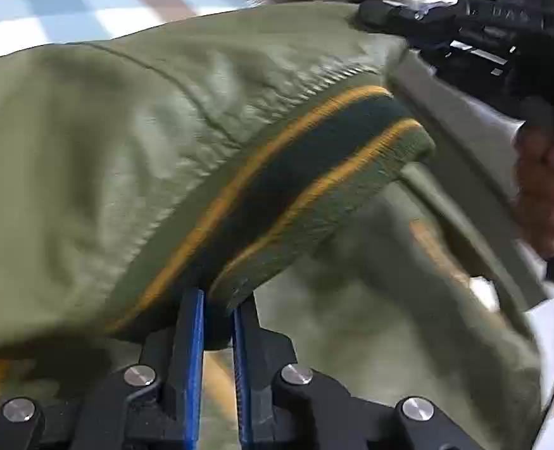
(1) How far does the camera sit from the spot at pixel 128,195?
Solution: Approximately 106 millimeters.
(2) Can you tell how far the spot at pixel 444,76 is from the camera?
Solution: Approximately 211 millimeters.
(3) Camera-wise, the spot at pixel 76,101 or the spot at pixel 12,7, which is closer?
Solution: The spot at pixel 76,101.
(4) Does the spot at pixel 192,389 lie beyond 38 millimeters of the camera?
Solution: Yes.
